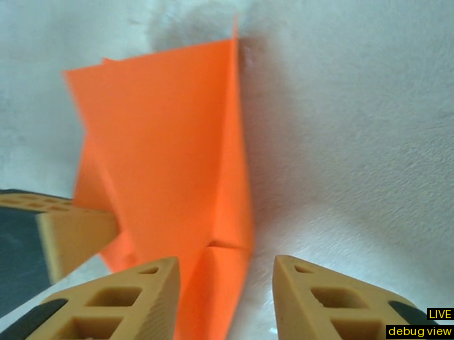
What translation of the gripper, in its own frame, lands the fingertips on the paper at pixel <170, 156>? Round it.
Approximately 3 cm to the left, 2 cm up and 5 cm forward.
